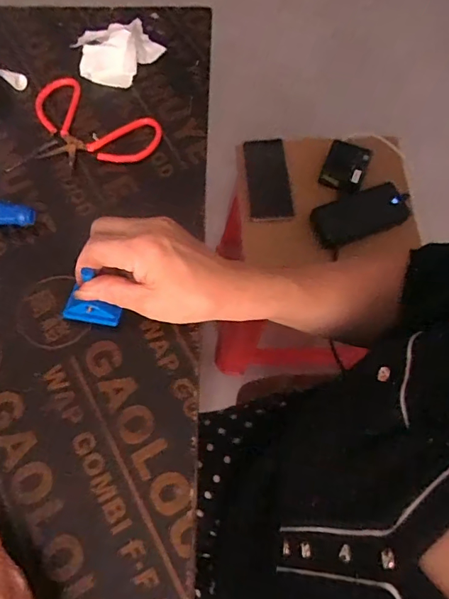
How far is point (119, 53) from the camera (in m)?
0.447
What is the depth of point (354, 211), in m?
0.765
